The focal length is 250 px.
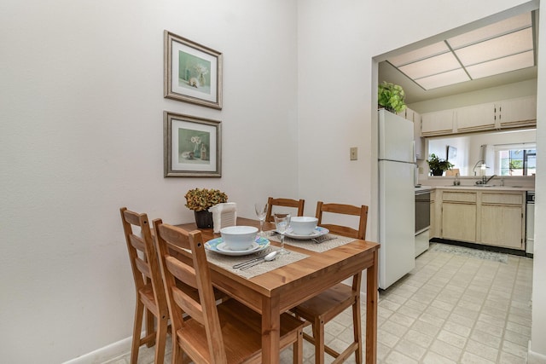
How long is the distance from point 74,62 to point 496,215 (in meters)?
4.73

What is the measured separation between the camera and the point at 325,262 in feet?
3.28

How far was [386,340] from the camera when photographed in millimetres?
1644

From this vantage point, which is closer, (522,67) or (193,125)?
(193,125)

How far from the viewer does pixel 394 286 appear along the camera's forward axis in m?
2.47

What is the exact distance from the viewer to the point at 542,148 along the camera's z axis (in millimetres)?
1414

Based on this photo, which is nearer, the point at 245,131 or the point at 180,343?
the point at 180,343

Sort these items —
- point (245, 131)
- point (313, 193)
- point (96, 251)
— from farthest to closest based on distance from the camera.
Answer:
point (313, 193), point (245, 131), point (96, 251)

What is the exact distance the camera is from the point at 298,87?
263 centimetres

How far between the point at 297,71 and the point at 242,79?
0.76 metres

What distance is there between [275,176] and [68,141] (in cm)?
154

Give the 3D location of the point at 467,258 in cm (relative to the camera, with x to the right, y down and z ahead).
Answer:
(251, 99, 325)

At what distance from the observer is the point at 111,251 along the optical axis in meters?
1.48

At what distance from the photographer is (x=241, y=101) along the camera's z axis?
213 centimetres

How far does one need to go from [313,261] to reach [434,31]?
6.09ft

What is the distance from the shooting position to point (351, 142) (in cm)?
224

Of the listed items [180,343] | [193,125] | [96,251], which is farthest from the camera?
[193,125]

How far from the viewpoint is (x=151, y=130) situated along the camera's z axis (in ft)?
5.33

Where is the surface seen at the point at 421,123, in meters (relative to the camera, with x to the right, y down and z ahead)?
(2.54, -1.00, 4.31)

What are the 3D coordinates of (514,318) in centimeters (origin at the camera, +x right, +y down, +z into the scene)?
(180, 102, 188)

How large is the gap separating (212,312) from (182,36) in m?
1.79

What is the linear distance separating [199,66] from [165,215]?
1.09 metres

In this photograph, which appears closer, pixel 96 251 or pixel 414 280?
pixel 96 251
